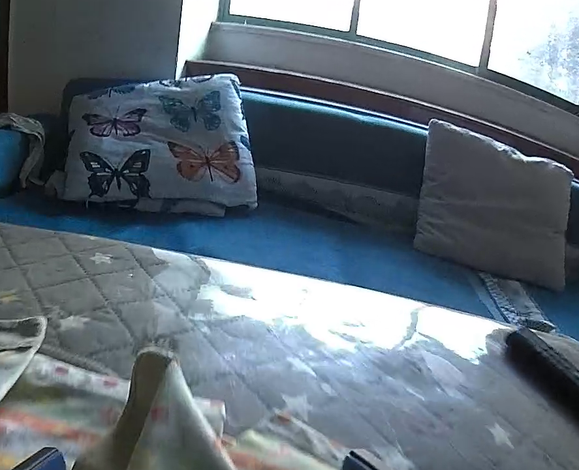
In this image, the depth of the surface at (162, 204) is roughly 1.476m.
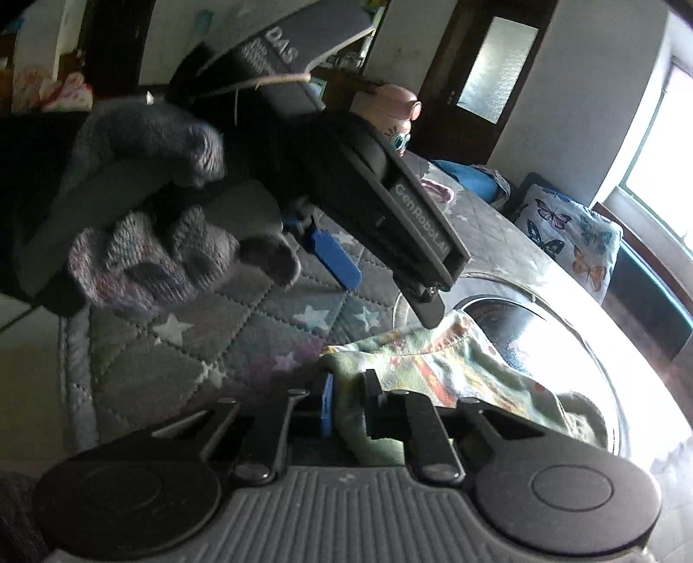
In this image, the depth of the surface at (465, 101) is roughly 2.291m.
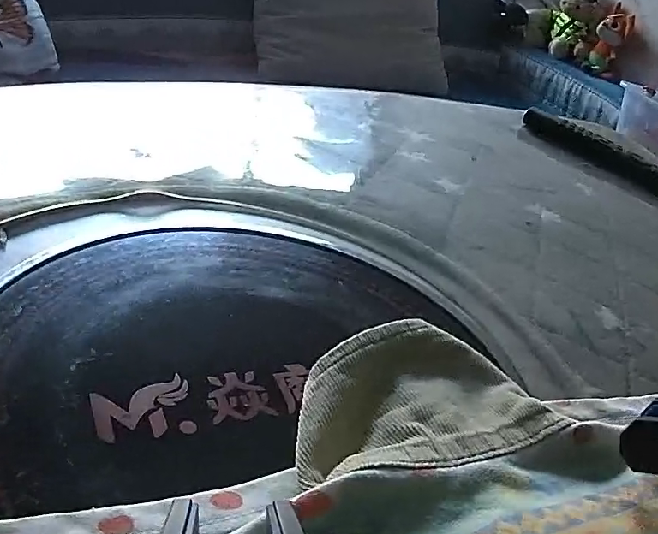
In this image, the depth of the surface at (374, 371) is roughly 0.225m.
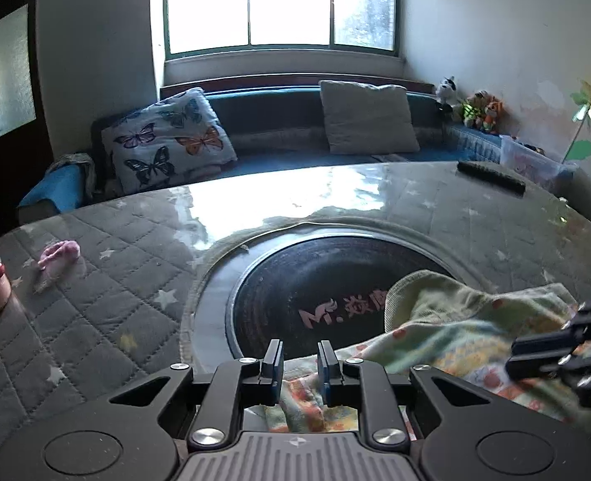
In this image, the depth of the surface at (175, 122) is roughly 1.441m.
